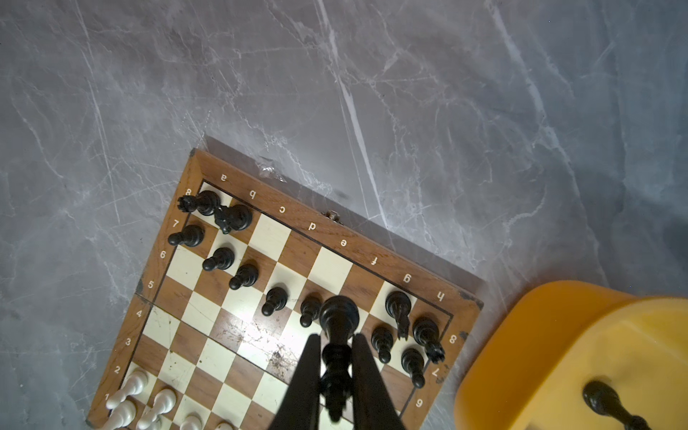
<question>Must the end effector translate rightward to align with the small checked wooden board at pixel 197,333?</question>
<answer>Nope.</answer>
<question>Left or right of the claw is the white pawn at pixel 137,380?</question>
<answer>Left.</answer>
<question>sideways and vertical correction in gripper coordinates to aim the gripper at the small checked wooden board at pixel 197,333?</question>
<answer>Left by 10.8 cm; down by 8.1 cm.</answer>
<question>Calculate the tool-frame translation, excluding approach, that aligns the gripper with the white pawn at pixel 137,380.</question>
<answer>Left by 15.6 cm; down by 11.2 cm.</answer>
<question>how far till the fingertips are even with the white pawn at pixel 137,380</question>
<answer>5.4 cm.</answer>
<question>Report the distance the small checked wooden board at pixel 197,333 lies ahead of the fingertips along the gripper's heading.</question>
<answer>6.8 cm.</answer>
